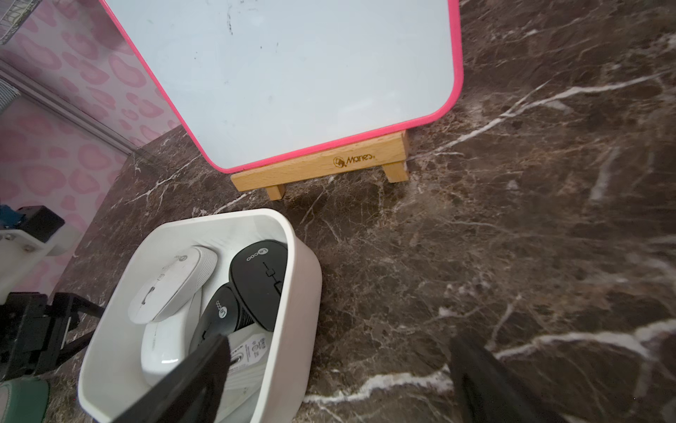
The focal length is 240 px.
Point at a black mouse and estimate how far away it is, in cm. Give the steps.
Position in the image: (259, 263)
Edges: (250, 315), (262, 241)
Span in pixels = sqrt((262 - 250)**2 + (315 - 241)**2) = 75 px
Actual span ~ 6.3 cm
Distance from the camera = focal length * actual span / span in pixels = 240 * 6.3 / 75 = 20.2 cm
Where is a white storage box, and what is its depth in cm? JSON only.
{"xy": [111, 386], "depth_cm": 22.0}
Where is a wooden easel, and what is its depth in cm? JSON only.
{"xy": [383, 152], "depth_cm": 18.7}
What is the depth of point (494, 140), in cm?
20.6
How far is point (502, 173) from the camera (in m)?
0.192
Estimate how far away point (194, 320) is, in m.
0.260
